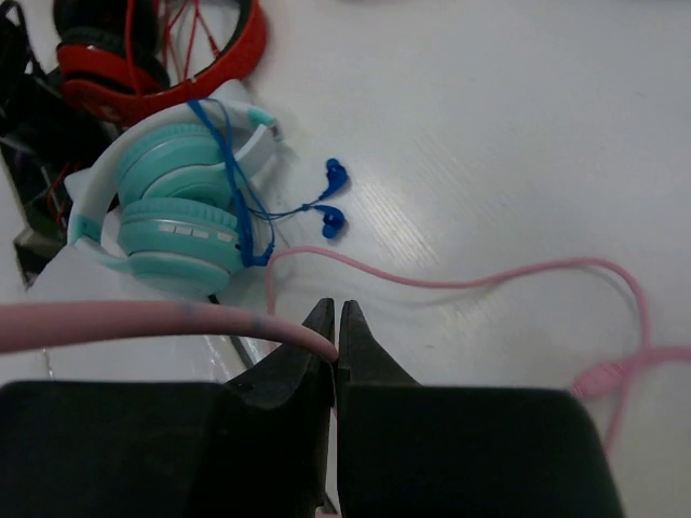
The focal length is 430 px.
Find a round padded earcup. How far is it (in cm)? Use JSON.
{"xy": [174, 162], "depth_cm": 29.2}
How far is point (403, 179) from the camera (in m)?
0.319
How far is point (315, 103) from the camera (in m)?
0.360
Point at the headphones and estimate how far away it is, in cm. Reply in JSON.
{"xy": [180, 240], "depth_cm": 26.9}
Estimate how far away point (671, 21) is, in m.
0.302
